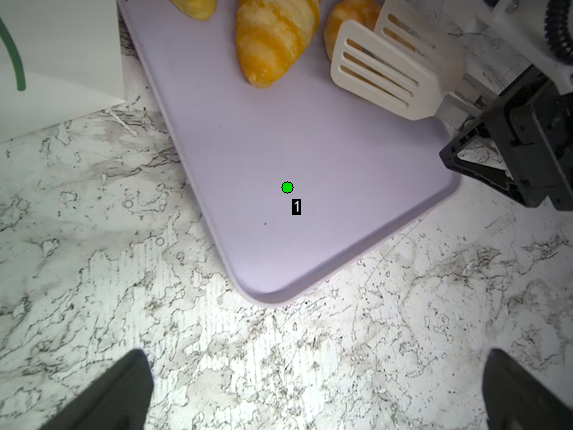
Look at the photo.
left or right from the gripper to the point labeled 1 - left
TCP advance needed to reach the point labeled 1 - 18.2 cm
